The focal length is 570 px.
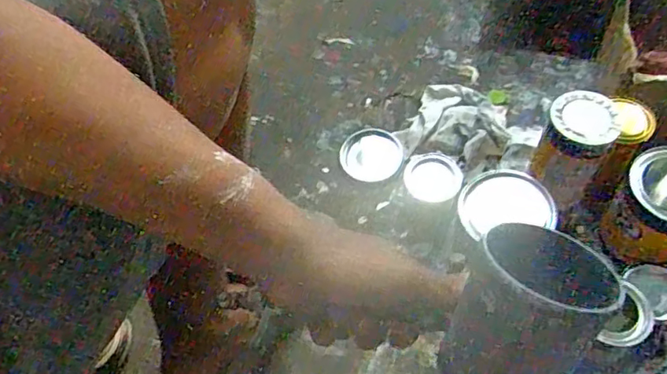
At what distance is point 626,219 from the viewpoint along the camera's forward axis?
661 millimetres

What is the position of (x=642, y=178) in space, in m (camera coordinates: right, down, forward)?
(0.356, -0.010, 0.659)

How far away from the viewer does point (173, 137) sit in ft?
1.030

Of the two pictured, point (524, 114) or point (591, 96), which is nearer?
point (591, 96)

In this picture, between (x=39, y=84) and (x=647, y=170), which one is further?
(x=647, y=170)

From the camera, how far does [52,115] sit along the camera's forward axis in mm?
287

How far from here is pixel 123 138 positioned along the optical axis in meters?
0.301

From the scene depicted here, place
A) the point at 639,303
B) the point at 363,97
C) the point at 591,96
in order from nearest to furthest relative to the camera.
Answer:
the point at 639,303
the point at 591,96
the point at 363,97

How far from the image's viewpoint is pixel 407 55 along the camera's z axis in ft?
3.165

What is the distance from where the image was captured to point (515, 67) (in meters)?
0.950

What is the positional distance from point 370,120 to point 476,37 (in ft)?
0.849

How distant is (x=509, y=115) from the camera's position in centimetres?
87.9

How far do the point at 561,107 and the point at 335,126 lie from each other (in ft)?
1.152

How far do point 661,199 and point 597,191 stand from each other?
0.220 ft

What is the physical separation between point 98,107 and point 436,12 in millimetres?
825

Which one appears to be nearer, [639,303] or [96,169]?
[96,169]

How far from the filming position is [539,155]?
677mm

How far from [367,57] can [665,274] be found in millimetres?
542

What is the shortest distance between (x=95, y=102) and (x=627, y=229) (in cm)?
59.8

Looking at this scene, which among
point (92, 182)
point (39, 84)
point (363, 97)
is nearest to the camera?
point (39, 84)

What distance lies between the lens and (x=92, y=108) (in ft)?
0.957

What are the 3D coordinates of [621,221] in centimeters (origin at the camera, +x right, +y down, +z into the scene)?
(33.5, 4.1, 66.3)

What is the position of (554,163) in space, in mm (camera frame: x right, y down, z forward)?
(260, -27, 673)
